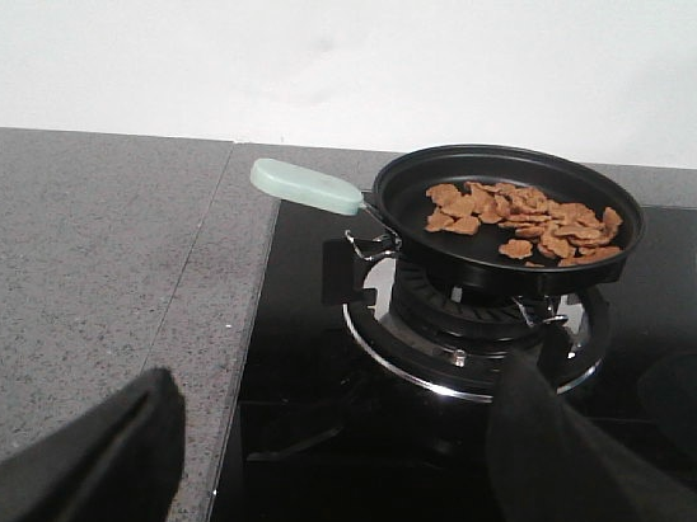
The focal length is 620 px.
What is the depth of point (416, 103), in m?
0.628
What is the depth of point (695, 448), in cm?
34.5
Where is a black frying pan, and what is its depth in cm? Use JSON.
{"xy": [462, 259], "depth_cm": 32.9}
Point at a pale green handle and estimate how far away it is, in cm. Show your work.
Position in the image: (284, 180)
Endpoints: (251, 171), (363, 203)
Span in the image = sqrt((363 - 251)**2 + (203 - 171)**2) = 116 px
Physical span ~ 6.5 cm
Distance from the camera = focal length * physical span / span in the image = 620 * 6.5 / 116 = 34.7 cm
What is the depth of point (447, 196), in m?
0.427
